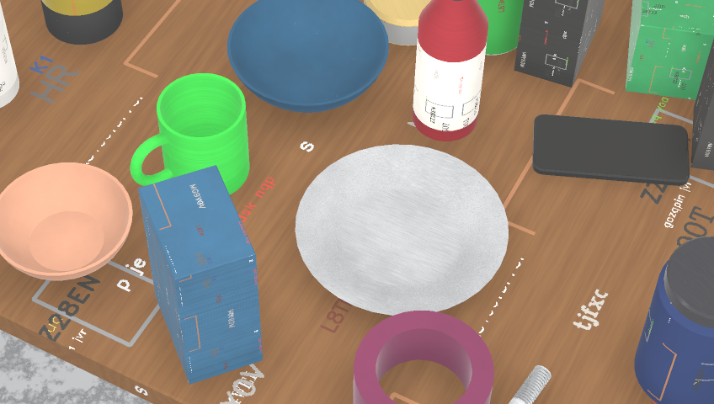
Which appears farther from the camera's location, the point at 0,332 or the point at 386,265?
the point at 0,332

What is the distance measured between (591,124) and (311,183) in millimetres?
268

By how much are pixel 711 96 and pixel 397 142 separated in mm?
285

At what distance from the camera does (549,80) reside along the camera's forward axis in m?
1.447

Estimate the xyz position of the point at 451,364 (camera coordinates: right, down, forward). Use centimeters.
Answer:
(7.8, 13.4, 124.3)

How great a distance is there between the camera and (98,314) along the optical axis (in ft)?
4.197

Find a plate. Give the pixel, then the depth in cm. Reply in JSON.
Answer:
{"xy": [402, 230], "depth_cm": 133.3}

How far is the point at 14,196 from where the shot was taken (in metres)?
1.320

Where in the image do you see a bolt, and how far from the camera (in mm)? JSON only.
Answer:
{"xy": [532, 386], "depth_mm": 1220}

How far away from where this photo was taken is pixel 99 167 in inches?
54.16

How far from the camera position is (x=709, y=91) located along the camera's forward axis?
4.371 ft

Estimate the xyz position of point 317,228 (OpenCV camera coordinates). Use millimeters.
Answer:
(-35, 23, 1322)

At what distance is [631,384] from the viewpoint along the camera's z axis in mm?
1245

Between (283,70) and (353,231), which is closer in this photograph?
(353,231)

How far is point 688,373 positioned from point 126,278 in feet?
1.567

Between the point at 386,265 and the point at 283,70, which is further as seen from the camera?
the point at 283,70

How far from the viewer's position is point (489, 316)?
1283mm

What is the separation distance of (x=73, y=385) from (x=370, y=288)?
102.3 cm

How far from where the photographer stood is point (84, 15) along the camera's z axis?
4.719 ft
